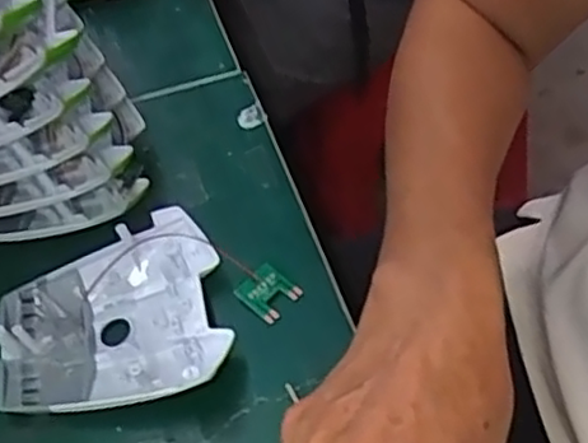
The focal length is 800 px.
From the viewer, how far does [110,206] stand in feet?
1.479

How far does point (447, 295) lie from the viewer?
0.303 metres

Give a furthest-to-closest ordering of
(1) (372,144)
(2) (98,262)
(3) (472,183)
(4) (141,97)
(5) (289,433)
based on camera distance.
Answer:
1. (1) (372,144)
2. (4) (141,97)
3. (2) (98,262)
4. (3) (472,183)
5. (5) (289,433)

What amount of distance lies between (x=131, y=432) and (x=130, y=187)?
5.45 inches

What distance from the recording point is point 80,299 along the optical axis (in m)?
0.411

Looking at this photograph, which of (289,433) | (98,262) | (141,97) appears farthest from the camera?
(141,97)

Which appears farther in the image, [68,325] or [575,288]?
[575,288]

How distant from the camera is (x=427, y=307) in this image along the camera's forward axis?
300mm

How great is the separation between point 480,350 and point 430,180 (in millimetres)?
80

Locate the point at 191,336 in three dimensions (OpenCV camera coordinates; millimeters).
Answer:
(-49, 55, 388)

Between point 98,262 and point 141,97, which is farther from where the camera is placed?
point 141,97

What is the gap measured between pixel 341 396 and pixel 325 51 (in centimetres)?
55.3

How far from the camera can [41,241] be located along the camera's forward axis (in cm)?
43.9

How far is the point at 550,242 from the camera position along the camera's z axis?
0.489 m

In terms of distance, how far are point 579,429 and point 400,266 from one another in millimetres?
178

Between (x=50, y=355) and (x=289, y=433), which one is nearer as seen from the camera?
(x=289, y=433)

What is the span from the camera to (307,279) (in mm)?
414

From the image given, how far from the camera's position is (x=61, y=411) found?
37.1cm

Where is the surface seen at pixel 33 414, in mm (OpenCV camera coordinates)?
(-121, 90, 377)

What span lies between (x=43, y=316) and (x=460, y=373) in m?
0.220

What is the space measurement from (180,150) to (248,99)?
0.190 ft

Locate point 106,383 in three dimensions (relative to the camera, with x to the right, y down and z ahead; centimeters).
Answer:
(-8.8, 7.6, 38.0)

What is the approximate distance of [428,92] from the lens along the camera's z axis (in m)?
0.370
